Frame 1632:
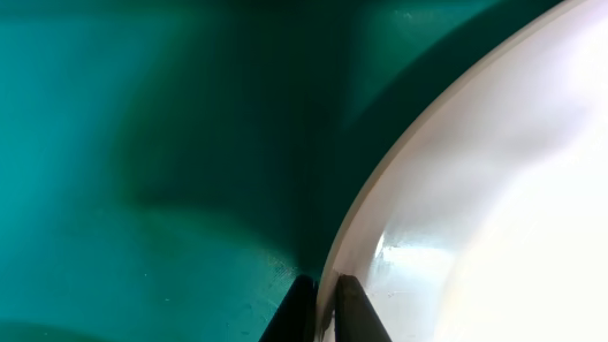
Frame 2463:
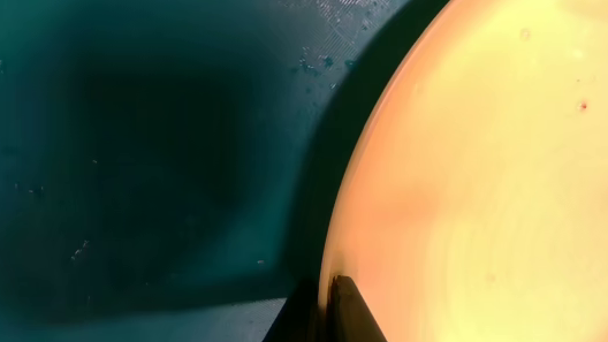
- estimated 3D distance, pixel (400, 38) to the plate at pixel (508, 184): 5.1 centimeters
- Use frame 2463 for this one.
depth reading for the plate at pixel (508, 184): 10.1 centimeters
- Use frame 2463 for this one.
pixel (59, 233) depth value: 8.9 centimeters
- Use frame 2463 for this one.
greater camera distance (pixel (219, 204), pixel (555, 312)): pixel (555, 312)
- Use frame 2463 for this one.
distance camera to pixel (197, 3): 8.1 centimeters
